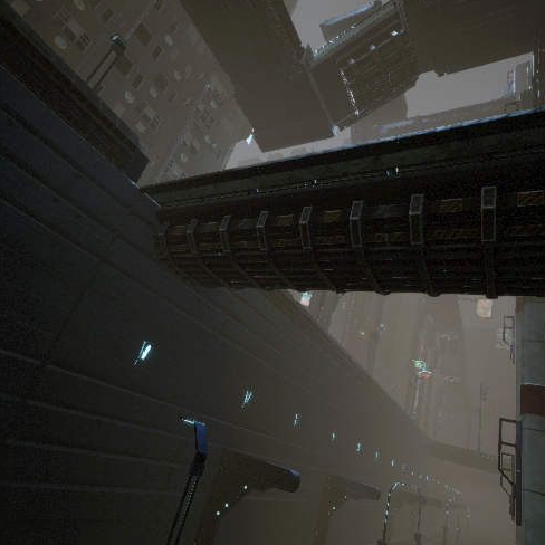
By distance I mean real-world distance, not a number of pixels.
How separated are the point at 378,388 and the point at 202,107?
1175 inches

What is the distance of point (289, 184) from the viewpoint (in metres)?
10.0

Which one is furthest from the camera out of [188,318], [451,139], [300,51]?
[300,51]

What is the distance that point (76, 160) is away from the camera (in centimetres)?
1035

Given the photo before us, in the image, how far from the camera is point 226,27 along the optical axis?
21254mm

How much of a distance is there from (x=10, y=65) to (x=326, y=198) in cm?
897

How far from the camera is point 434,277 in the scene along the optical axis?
8.34m

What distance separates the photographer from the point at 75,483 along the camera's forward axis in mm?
10472

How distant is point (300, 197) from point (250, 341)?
31.2ft

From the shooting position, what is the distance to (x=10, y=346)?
369 inches

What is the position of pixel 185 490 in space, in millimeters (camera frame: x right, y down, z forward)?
(-1851, 4705, 7686)

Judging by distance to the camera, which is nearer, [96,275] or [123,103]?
[96,275]

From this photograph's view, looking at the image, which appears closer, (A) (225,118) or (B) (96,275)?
(B) (96,275)

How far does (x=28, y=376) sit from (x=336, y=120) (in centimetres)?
2319

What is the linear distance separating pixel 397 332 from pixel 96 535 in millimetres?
72525

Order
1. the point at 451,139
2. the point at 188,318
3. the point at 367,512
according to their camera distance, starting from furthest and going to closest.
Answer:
the point at 367,512, the point at 188,318, the point at 451,139

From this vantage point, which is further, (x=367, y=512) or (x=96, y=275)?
(x=367, y=512)

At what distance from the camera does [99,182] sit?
11.0 m

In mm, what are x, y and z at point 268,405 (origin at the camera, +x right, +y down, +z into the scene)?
(-174, 7015, 18671)

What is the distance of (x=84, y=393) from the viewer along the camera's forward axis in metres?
10.5

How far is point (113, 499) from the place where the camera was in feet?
36.8

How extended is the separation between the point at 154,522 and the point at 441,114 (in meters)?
43.4

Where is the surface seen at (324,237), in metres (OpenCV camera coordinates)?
(1.30, -0.86, 8.80)
